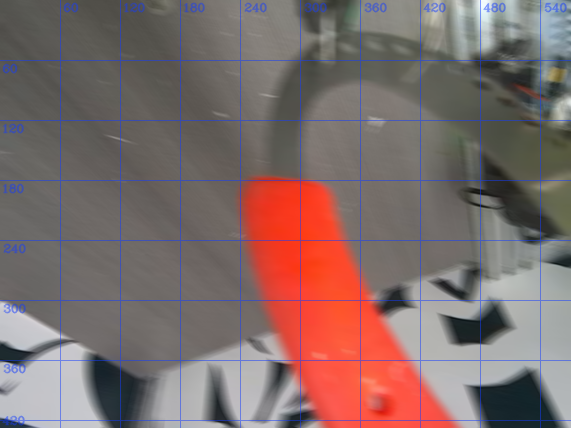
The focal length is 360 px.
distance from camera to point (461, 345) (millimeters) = 589
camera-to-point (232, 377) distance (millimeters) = 767
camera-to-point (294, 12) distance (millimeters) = 351
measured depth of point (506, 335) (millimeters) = 565
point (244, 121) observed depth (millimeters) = 422
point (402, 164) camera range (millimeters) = 464
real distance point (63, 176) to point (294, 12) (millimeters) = 324
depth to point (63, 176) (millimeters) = 466
